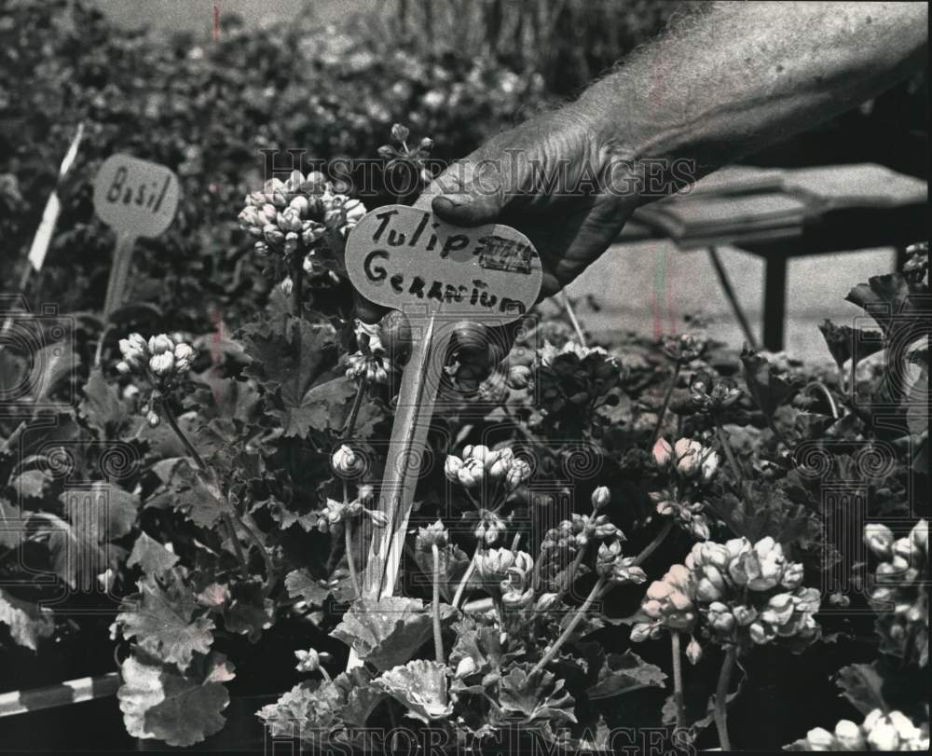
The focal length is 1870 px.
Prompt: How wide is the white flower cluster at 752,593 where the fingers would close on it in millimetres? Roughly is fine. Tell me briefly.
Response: Maybe 56mm.

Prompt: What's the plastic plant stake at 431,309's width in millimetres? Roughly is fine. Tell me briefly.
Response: Approximately 71mm.

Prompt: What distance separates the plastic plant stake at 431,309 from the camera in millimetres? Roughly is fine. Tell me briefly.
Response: 783mm, roughly.

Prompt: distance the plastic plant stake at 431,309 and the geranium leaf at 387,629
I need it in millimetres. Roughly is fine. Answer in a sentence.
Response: I get 134mm.

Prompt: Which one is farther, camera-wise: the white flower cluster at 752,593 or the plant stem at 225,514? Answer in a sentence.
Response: The plant stem, it's more distant.

